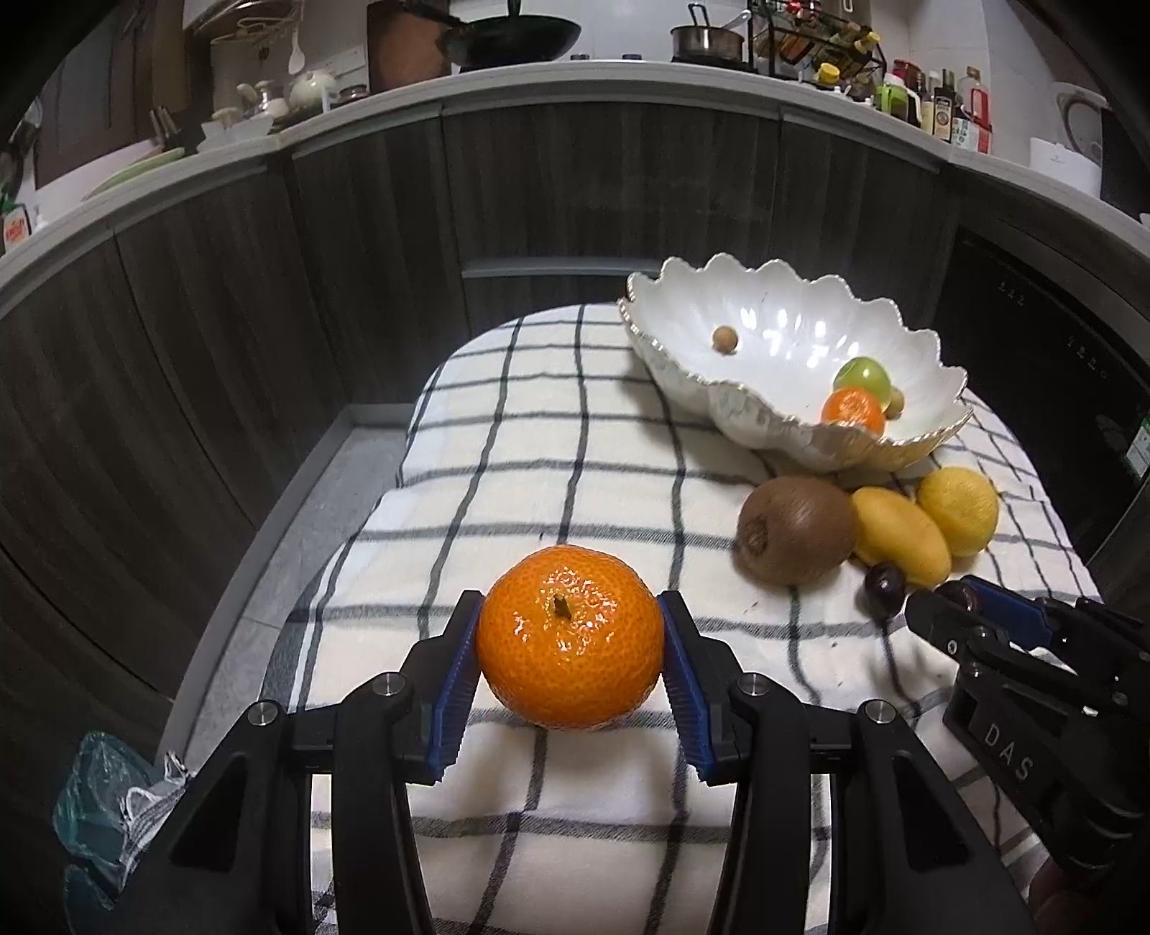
If you traced a finger across the picture starting from its left side, would it hit the tangerine near (568, 641) after the green apple?
No.

Suppose a depth sensor's output is colored so far things are bright and near things are dark. Which of the green apple or the tangerine near (568, 641) shows up brighter?
The green apple.

With only leftward moves allowed in the camera's view, which of the green apple or the tangerine near (568, 641) should be moved to close the gap between them?
The green apple.

Assuming x increases rightward, does the white scalloped bowl near (788, 397) have a smaller x-coordinate than the image's centre pixel?
No.

